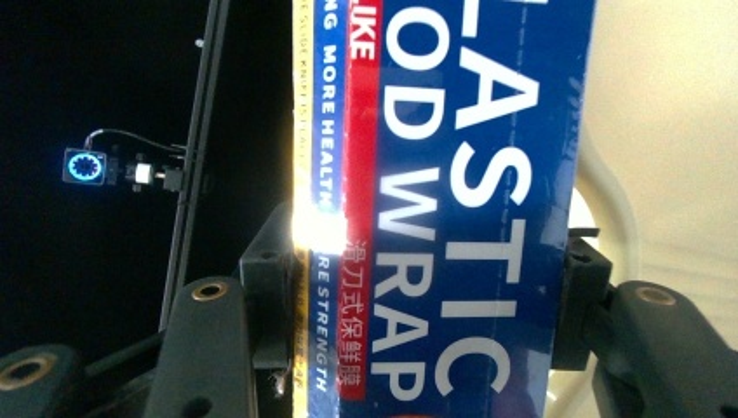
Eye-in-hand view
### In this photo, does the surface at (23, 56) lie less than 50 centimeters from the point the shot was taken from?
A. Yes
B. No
B

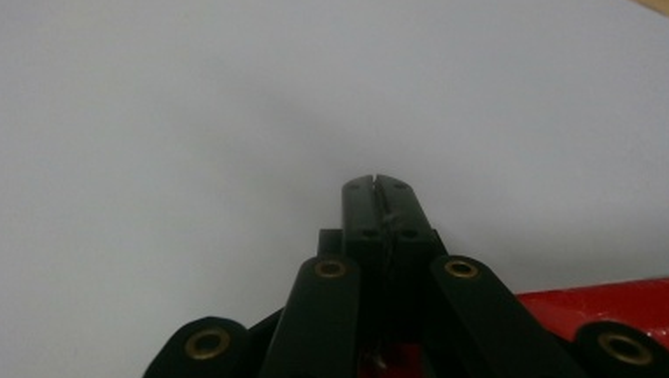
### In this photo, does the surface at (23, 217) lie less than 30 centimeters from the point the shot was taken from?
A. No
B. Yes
B

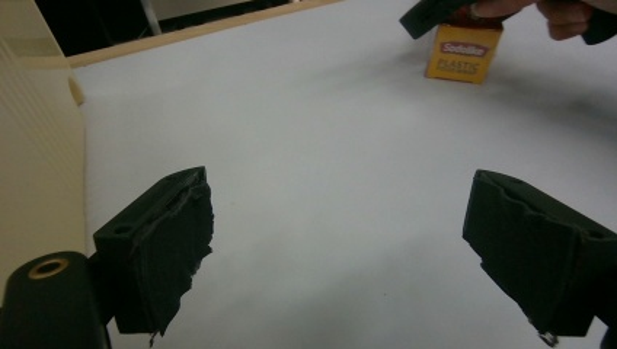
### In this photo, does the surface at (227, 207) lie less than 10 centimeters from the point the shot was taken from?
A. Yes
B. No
B

